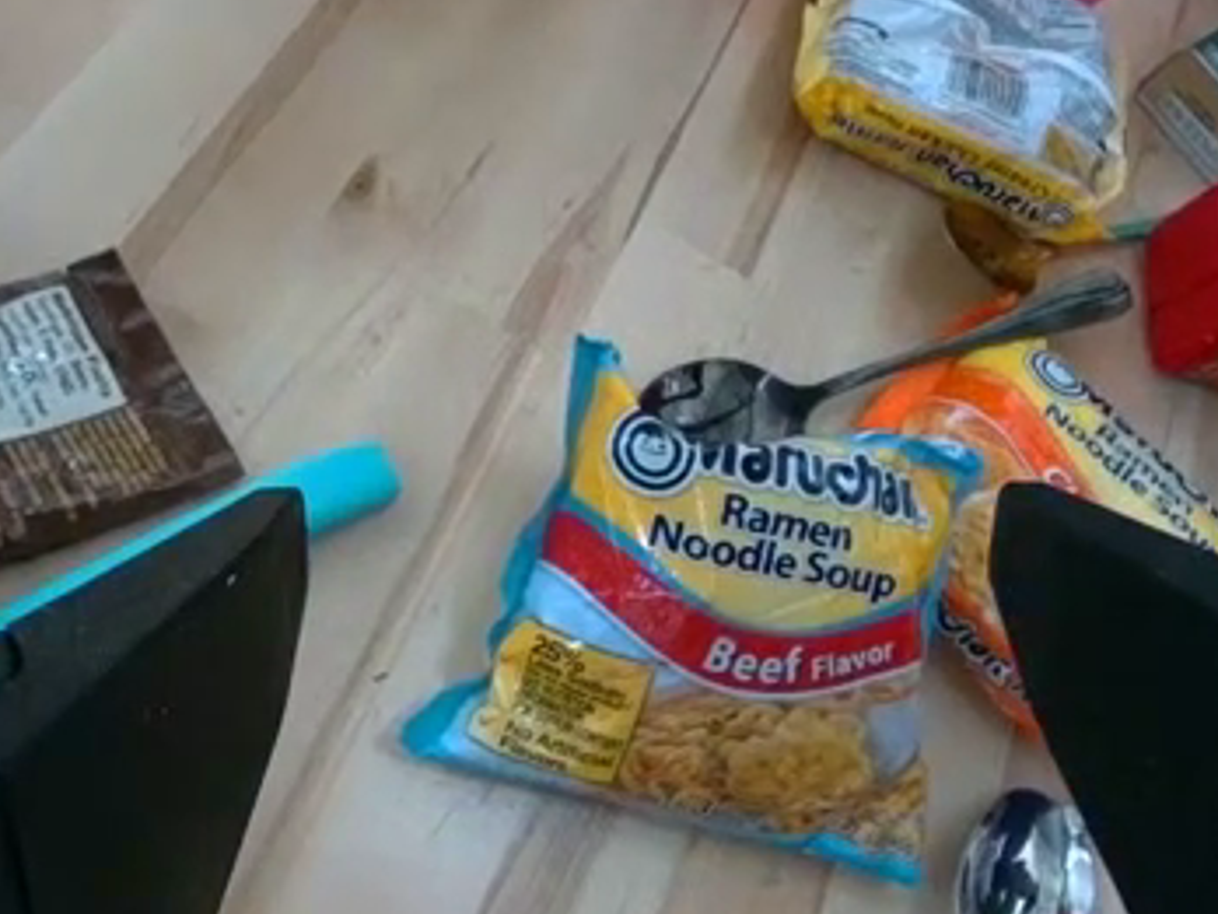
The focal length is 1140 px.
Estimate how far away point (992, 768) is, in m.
0.338
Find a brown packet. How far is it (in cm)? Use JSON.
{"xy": [1, 428], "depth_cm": 28.9}
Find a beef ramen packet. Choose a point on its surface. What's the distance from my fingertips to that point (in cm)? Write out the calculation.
Where the fingertips would meet: pixel (657, 531), depth: about 11.0 cm
Beef ramen packet: pixel (708, 639), depth: about 27.7 cm
Forward = object depth - fingertip depth = 27.7 - 11.0 = 16.7 cm
Right of the fingertips: about 2.8 cm
Down from the fingertips: about 5.6 cm
Straight-line distance = sqrt(forward^2 + right^2 + down^2) = sqrt(16.7^2 + 2.8^2 + 5.6^2) = 17.8 cm
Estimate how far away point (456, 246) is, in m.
0.363
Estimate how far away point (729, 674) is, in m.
0.279
